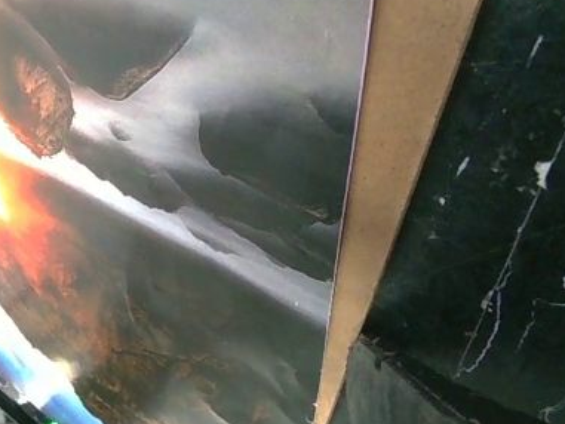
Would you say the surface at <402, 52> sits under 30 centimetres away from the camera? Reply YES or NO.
YES
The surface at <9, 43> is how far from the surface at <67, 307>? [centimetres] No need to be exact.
approximately 11 centimetres
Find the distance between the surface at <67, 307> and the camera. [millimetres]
approximately 247 millimetres
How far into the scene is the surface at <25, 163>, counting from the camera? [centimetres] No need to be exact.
approximately 20 centimetres
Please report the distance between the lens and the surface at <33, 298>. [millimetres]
approximately 265 millimetres
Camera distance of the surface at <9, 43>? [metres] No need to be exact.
approximately 0.17 metres
